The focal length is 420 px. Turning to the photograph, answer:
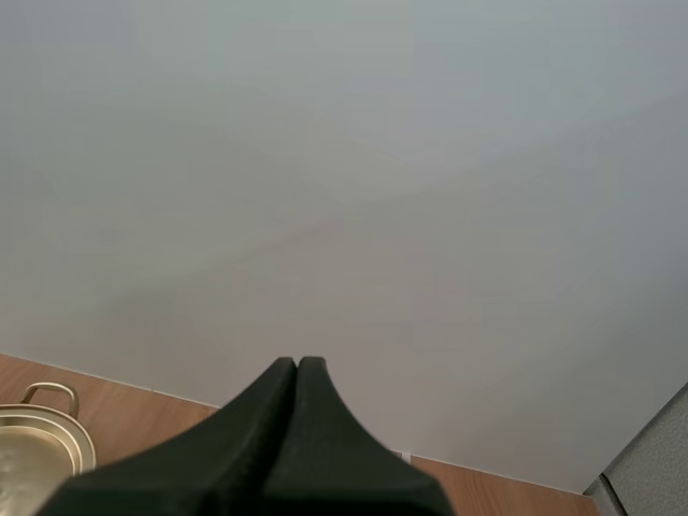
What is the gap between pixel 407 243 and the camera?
41.3 centimetres

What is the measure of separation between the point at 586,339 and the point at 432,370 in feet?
0.560

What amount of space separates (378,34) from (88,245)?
365 mm

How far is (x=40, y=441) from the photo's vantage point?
1.260ft

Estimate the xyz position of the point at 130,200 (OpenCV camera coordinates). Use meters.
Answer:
(-0.217, -0.062, 0.417)

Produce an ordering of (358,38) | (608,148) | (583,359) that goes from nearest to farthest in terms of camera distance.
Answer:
(358,38), (608,148), (583,359)

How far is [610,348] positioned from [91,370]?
24.83 inches

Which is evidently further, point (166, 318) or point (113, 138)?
point (166, 318)

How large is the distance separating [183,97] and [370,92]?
164 millimetres

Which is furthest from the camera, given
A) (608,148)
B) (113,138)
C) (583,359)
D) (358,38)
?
(583,359)

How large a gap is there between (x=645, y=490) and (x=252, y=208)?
0.567 m

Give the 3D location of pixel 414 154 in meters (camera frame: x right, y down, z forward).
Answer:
(0.060, -0.096, 0.371)

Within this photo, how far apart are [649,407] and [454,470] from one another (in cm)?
24.9

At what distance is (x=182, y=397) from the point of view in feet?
1.794

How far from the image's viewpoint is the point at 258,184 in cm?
39.7

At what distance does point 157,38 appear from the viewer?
1.124ft

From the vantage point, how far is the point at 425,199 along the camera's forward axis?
390mm

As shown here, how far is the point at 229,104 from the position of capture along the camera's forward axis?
364 mm

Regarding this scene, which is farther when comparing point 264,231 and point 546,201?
point 264,231

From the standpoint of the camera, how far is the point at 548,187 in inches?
14.81

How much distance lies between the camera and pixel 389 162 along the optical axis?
377 millimetres

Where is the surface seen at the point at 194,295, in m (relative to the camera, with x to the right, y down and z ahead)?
(-0.171, 0.037, 0.466)

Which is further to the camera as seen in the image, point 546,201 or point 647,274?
point 647,274
